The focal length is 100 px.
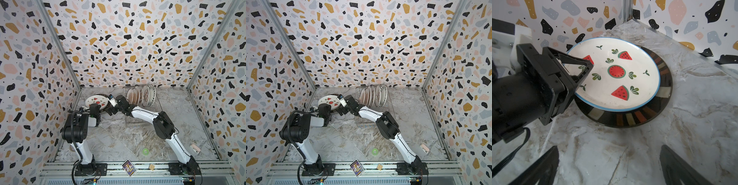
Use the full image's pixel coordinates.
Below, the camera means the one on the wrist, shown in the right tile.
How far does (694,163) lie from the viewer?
17.3cm

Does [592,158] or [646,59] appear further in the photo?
[646,59]

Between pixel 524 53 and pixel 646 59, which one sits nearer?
pixel 524 53

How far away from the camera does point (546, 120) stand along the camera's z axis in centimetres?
14.5

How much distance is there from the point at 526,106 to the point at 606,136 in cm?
13.7

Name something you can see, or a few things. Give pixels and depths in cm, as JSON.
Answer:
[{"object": "larger dark-rimmed plate", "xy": [662, 89], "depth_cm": 21.9}]

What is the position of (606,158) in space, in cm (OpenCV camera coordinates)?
(-1.6, 10.6, 17.9)

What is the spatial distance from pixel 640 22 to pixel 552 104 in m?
0.457

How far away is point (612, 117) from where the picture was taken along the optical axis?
19.4 cm

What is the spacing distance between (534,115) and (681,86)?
0.283 metres

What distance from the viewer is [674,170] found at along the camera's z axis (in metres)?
0.077

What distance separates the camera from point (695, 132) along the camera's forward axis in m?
0.197

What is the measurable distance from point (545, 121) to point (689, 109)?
0.266 meters

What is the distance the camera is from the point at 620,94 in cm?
20.8

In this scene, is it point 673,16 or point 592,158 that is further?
point 673,16

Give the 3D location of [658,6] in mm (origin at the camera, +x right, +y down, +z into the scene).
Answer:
(144, -269, 351)

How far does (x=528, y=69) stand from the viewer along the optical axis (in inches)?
4.38

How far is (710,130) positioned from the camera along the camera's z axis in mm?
198
